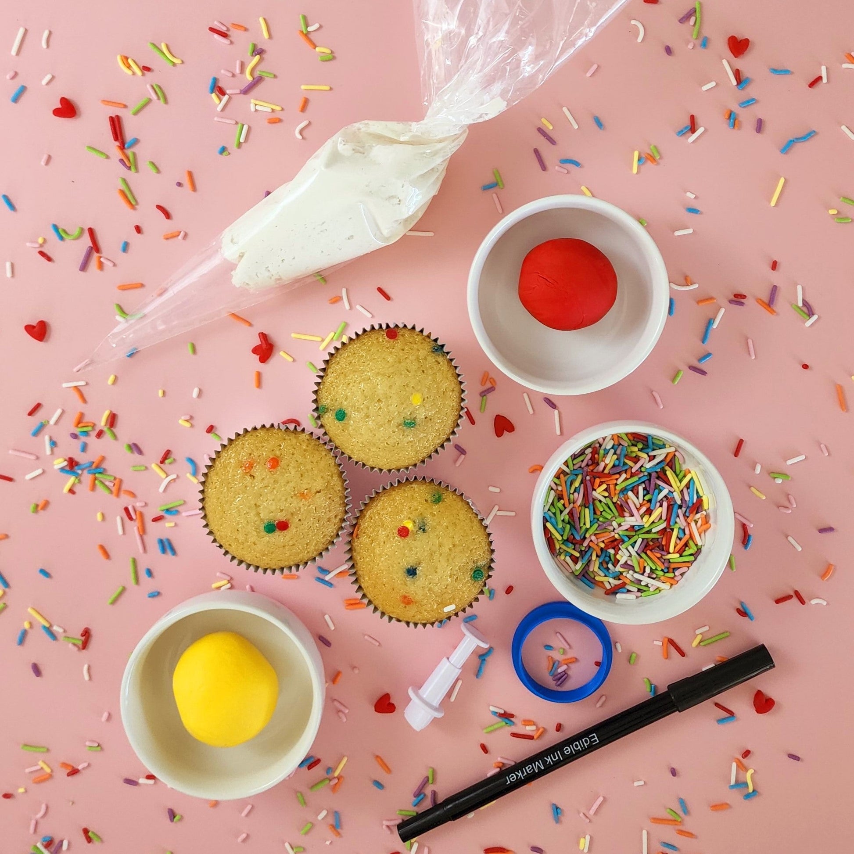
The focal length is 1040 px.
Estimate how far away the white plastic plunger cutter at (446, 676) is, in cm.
38.7
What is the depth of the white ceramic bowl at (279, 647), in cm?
37.5
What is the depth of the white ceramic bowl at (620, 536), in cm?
36.5
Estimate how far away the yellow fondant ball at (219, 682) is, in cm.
35.6
